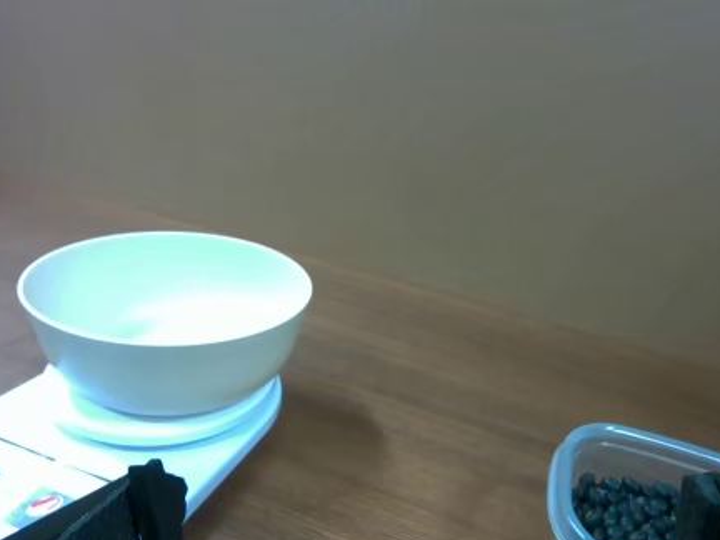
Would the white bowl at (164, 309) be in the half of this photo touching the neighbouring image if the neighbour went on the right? no
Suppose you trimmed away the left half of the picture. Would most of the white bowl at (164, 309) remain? no
